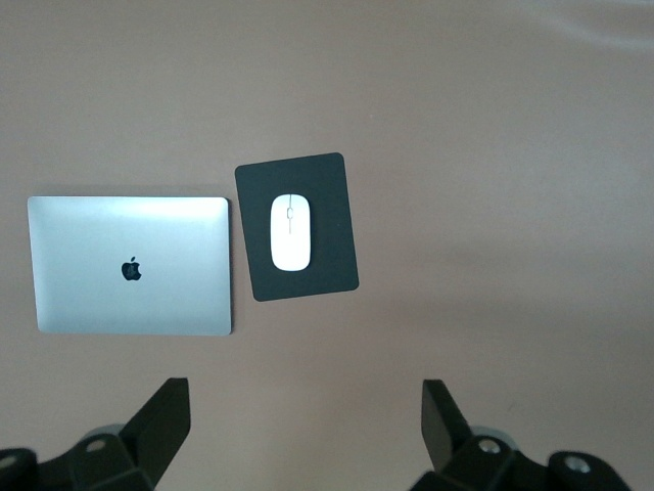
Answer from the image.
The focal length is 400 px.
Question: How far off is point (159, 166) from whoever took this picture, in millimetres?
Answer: 592

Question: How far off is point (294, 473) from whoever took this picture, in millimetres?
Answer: 649

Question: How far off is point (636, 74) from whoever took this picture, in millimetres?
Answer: 573

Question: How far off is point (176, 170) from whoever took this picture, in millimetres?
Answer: 592

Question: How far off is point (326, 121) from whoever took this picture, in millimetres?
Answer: 583

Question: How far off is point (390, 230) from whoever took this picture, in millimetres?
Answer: 601

